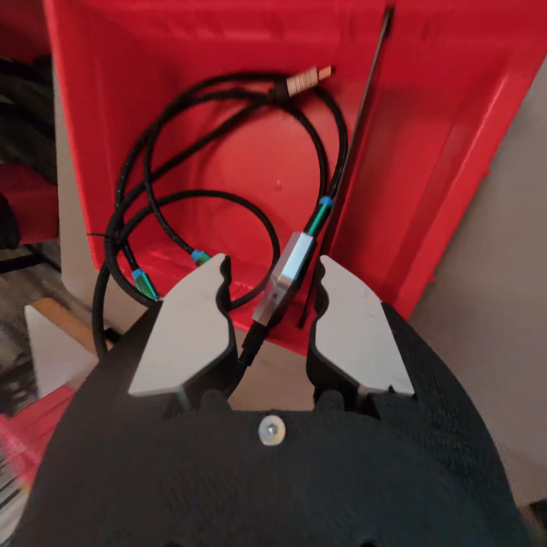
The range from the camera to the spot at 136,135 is 22 centimeters.
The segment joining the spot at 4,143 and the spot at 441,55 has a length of 240 centimeters.
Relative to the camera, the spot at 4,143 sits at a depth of 149 centimeters.
